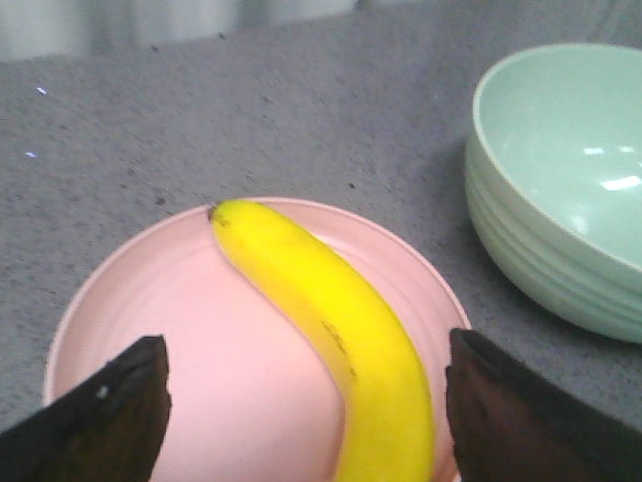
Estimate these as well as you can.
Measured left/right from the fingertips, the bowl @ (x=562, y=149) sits 17.6 cm to the right.
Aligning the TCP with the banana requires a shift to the right.
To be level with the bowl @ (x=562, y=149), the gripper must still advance 26.8 cm.
